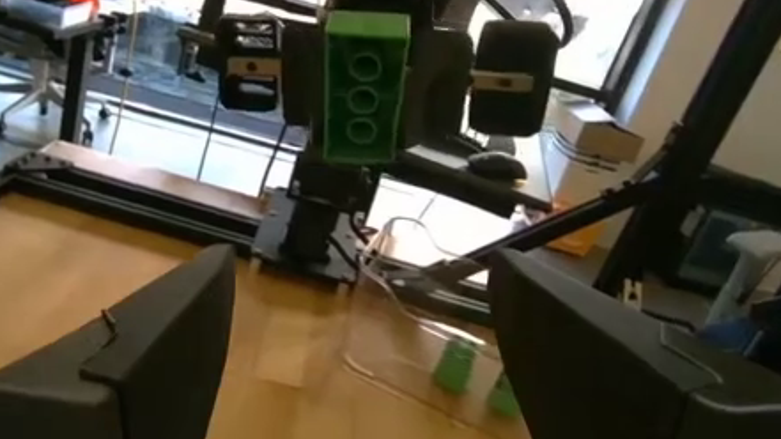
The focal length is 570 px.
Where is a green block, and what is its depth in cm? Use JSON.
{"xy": [457, 356], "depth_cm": 58.7}
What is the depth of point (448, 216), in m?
1.033
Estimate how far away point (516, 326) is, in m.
0.093
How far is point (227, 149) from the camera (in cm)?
303.5
